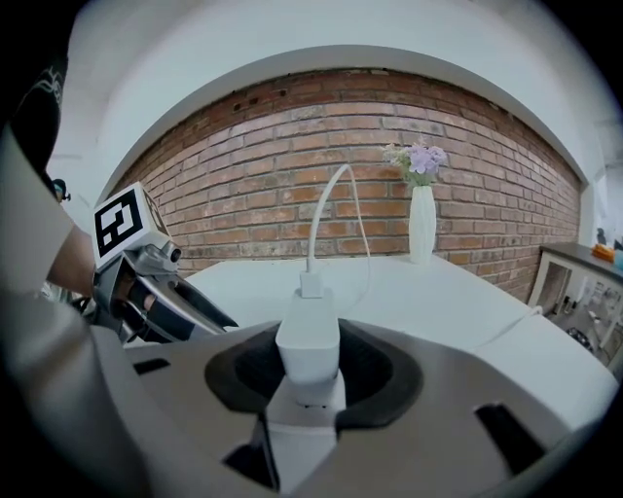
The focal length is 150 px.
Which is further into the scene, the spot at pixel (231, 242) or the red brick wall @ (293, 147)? spot at pixel (231, 242)
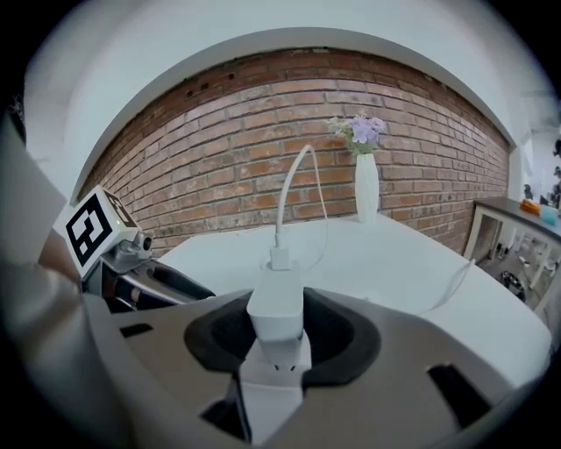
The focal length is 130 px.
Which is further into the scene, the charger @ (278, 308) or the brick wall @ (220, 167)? brick wall
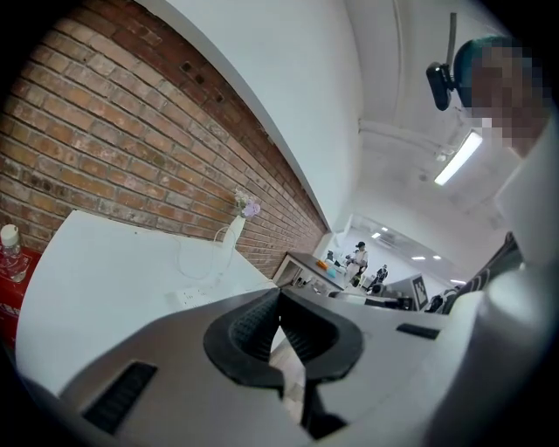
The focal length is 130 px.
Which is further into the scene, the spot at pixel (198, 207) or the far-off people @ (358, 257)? far-off people @ (358, 257)
